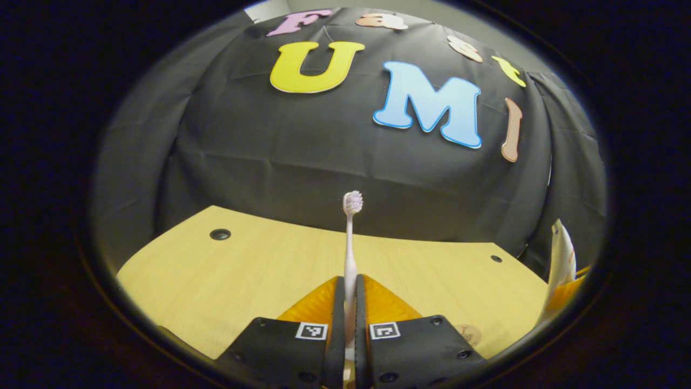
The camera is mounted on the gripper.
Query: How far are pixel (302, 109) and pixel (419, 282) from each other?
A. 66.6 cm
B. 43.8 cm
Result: A
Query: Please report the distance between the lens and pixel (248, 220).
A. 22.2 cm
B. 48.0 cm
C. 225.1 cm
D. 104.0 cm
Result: B
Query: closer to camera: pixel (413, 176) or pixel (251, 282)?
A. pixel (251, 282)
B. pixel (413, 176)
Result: A
